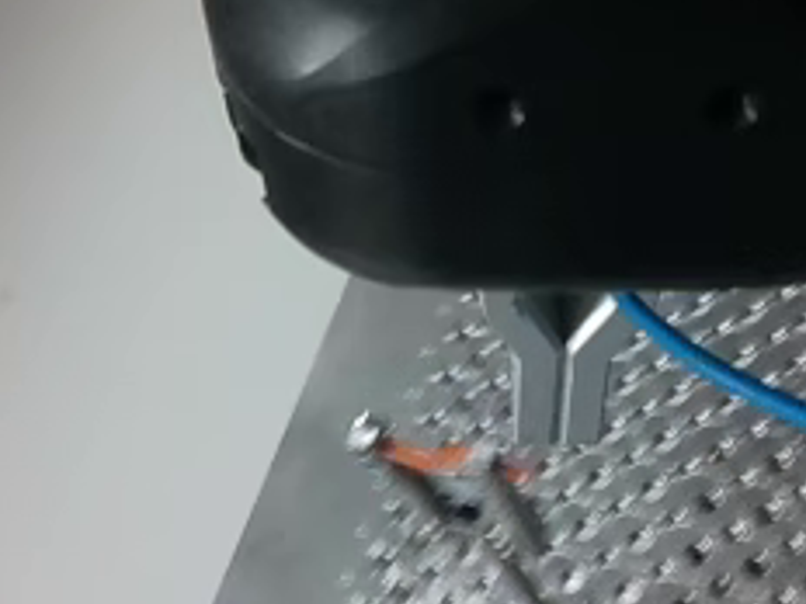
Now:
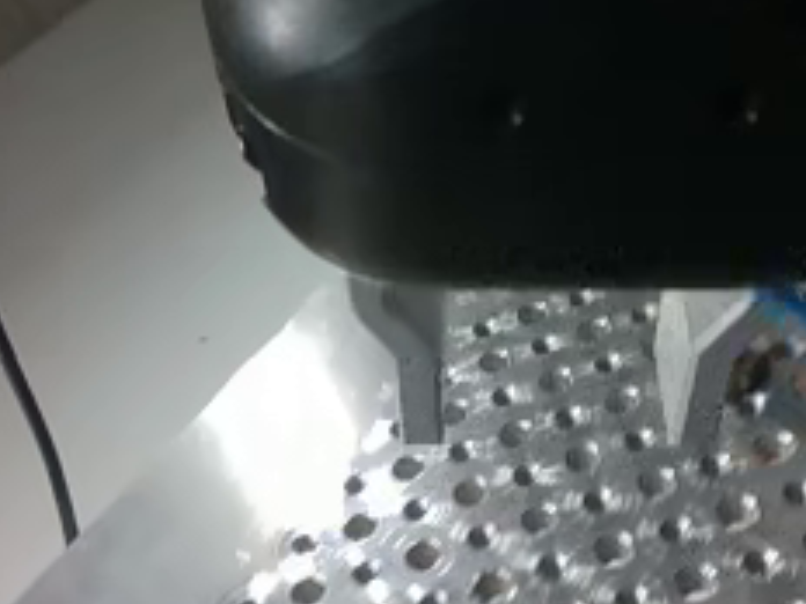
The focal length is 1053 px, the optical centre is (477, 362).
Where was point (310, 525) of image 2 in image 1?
out of view
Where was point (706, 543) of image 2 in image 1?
out of view
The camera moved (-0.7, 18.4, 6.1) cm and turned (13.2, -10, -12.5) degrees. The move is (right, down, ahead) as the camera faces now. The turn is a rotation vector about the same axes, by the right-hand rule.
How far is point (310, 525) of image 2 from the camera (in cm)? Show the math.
Same point in image 1: out of view, so can't triangulate
Depth: about 26.5 cm
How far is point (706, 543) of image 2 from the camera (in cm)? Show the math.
Same point in image 1: out of view, so can't triangulate
Depth: about 23.1 cm
